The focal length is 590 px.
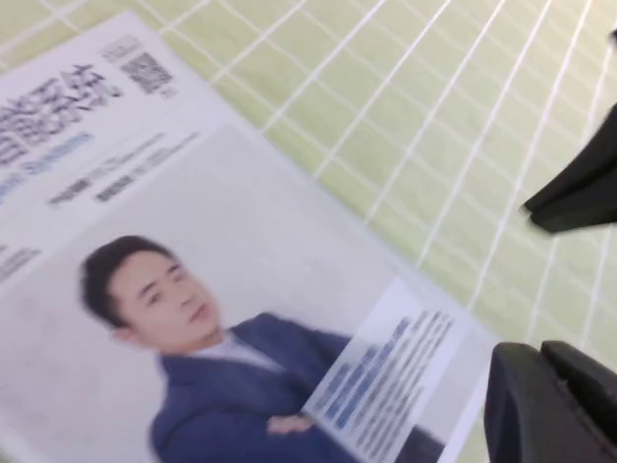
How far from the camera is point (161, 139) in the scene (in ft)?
1.181

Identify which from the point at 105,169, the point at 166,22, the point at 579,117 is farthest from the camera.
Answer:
the point at 579,117

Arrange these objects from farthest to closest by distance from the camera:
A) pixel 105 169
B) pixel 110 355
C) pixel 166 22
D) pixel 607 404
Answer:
pixel 166 22 → pixel 105 169 → pixel 110 355 → pixel 607 404

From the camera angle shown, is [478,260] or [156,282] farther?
[478,260]

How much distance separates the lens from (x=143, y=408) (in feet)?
0.930

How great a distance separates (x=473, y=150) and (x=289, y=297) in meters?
0.225

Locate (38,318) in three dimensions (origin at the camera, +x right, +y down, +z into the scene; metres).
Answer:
(-0.128, 0.042, 0.283)

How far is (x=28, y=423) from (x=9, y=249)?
3.35 inches

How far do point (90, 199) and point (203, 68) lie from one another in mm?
132

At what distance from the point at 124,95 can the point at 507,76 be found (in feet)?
1.174

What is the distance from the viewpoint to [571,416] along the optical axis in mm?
83

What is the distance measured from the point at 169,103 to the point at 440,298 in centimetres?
21.5

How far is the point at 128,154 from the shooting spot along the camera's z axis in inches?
13.59

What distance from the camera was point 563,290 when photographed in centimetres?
44.2

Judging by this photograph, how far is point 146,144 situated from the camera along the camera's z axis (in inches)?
13.94

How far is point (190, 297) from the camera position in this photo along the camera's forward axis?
31.9 cm

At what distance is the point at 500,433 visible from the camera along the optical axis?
0.104 metres

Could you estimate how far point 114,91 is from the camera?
14.27 inches

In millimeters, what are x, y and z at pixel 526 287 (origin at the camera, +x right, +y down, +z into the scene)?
(156, 40, 428)

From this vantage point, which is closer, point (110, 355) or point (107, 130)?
point (110, 355)

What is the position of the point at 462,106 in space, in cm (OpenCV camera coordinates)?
(13.0, -10.6, 50.7)

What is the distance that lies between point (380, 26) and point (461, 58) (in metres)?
0.083

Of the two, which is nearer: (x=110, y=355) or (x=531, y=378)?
(x=531, y=378)
